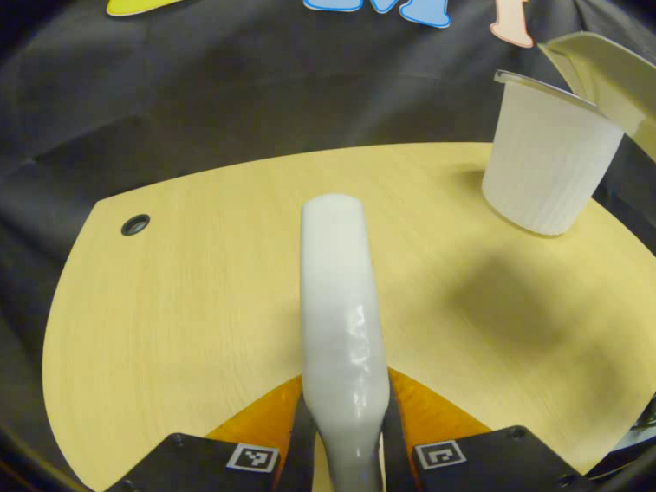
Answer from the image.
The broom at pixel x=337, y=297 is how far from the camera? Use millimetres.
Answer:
Around 121 millimetres
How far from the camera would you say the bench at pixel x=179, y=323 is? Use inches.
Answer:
Around 7.4 inches
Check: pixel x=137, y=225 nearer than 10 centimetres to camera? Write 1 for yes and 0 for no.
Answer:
0
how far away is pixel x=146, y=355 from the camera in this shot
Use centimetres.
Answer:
Around 16.2 centimetres
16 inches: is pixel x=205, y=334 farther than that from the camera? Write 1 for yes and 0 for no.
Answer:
0
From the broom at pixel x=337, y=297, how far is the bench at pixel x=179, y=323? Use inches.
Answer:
Around 5.7 inches
